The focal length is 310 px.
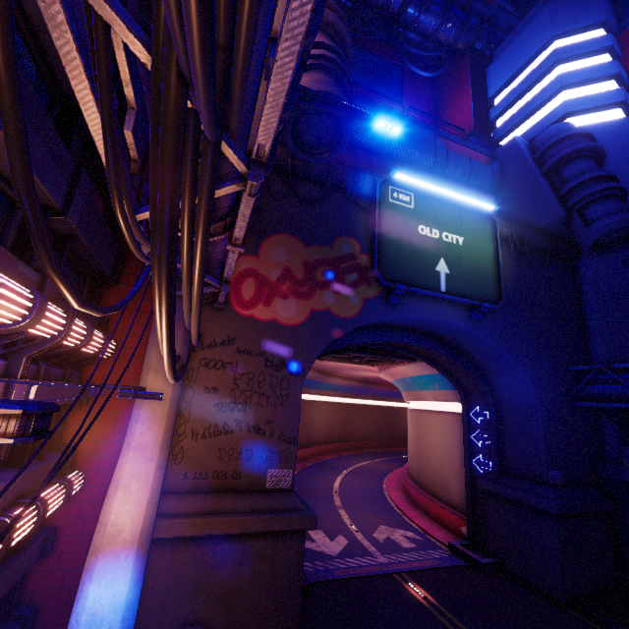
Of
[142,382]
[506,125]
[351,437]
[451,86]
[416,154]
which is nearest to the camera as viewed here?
[142,382]

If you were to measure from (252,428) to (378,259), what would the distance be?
8867 millimetres

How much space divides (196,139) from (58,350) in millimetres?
8020

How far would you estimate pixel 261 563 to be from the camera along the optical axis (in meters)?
10.2

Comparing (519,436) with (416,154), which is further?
(416,154)

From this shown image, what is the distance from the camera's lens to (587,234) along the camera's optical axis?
16.6m

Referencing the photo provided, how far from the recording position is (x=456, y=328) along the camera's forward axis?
1634 centimetres

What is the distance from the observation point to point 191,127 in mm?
3330

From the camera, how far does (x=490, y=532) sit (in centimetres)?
1756

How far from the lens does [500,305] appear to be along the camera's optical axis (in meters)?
16.1

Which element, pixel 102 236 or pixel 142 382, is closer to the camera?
pixel 142 382

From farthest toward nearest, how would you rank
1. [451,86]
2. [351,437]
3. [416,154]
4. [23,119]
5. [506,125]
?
[351,437]
[451,86]
[506,125]
[416,154]
[23,119]

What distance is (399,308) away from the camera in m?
14.9

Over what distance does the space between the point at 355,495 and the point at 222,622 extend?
2046cm

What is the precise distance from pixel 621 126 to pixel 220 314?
1126 inches

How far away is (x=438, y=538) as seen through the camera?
19.8 meters

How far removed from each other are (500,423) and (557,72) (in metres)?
26.8

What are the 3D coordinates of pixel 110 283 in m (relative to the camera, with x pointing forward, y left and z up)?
(12.55, 8.14, 1.24)

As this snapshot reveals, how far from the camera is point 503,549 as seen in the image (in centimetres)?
1673

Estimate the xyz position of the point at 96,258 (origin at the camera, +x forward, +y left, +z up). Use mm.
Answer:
(10539, 7295, 1861)

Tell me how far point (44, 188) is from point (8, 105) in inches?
250

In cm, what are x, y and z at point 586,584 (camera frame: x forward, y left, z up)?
(1453, -1256, -1247)

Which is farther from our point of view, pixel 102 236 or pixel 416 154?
pixel 416 154
